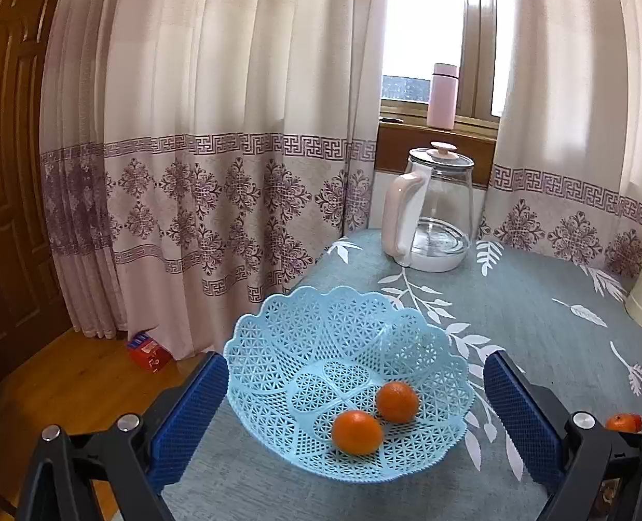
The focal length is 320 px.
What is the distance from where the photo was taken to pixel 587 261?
1.824 ft

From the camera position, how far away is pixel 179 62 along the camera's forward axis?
742 mm

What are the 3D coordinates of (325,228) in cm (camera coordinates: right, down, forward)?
(1.1, -7.5, 75.3)

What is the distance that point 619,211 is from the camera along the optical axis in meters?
0.487

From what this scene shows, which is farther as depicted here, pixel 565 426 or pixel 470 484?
pixel 470 484

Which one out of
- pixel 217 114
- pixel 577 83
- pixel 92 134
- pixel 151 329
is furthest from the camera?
pixel 151 329

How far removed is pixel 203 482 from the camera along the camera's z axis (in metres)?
0.196

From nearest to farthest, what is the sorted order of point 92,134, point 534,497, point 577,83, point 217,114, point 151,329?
point 534,497
point 577,83
point 217,114
point 92,134
point 151,329

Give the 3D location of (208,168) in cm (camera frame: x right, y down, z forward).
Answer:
(-28.8, -23.3, 75.4)

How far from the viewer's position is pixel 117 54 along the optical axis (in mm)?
758

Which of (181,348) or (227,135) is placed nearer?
(227,135)

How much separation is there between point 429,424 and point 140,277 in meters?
1.194

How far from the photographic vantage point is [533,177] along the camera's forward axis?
0.568 meters

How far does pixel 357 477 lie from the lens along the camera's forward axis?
176 mm

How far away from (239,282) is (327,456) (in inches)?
28.88

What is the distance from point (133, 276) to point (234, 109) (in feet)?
2.558

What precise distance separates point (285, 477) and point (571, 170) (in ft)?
2.476

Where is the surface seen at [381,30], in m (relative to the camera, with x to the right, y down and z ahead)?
(0.119, -0.512, 0.565)

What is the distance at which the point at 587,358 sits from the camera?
0.305m

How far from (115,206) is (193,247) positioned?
1.167 ft

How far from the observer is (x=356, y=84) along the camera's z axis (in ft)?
2.073

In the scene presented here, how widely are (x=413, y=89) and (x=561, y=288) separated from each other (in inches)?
25.07

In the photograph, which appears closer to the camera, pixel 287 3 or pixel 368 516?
pixel 368 516
